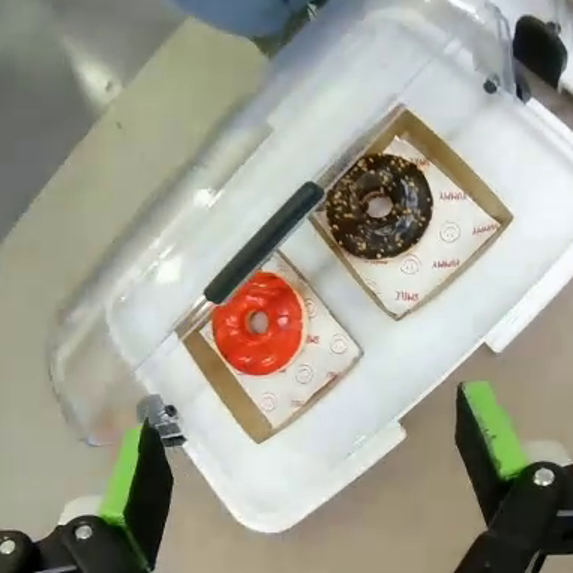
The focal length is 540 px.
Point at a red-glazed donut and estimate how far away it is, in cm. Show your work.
Location: (254, 353)
Endpoints: (225, 359), (297, 296)
Apparent size = sqrt((297 - 225)**2 + (359 - 296)**2) = 96 px
Real size ~ 8.9 cm
Depth = focal length * real size / apparent size = 540 * 8.9 / 96 = 50.1 cm
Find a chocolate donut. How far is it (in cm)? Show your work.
Location: (392, 177)
Endpoints: (341, 247), (419, 169)
Apparent size = sqrt((419 - 341)**2 + (247 - 169)**2) = 110 px
Real size ~ 9.5 cm
Depth = focal length * real size / apparent size = 540 * 9.5 / 110 = 46.6 cm
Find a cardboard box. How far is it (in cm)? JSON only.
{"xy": [422, 138], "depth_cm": 46.1}
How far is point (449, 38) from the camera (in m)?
0.294
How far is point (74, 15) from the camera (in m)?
2.024
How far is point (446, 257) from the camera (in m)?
0.448
